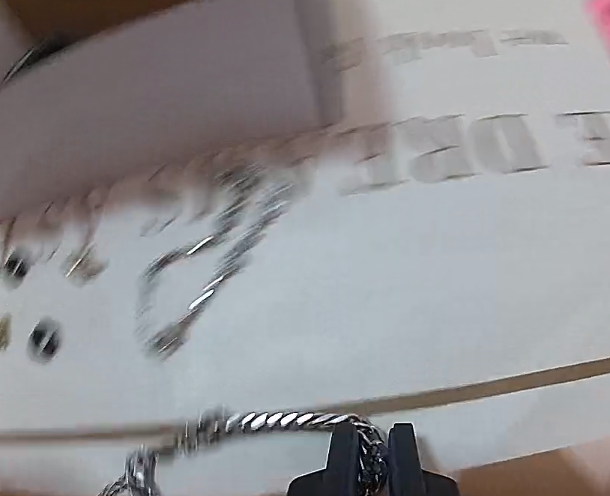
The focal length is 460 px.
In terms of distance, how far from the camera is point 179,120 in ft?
0.547

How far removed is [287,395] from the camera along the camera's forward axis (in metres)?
0.136

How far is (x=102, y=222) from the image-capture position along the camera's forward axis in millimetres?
180

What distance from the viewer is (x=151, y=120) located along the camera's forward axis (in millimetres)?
164

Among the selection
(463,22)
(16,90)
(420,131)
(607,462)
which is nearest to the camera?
(607,462)

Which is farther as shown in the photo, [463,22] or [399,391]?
[463,22]

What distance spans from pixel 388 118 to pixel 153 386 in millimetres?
130

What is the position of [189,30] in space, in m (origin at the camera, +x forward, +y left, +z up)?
(0.130, 0.037, 0.068)

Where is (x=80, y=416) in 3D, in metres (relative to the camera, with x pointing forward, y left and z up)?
(0.147, 0.084, -0.057)

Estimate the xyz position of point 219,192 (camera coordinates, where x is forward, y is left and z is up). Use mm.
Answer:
(173, 33, 22)

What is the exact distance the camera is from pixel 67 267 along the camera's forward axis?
0.175 metres

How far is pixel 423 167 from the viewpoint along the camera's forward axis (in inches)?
6.35

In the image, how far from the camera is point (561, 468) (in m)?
0.110

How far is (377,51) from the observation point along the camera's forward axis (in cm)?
19.2

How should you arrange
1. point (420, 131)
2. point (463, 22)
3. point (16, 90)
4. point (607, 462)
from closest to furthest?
point (607, 462)
point (16, 90)
point (420, 131)
point (463, 22)

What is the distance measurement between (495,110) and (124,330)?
163mm

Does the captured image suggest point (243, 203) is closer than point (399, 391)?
No

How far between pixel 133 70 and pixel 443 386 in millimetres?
143

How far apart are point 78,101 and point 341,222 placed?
0.106 m

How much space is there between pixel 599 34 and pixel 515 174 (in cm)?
11.2

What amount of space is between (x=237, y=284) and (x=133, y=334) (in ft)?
0.140

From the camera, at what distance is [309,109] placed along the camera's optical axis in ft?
0.556

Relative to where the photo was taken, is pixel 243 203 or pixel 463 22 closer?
pixel 243 203
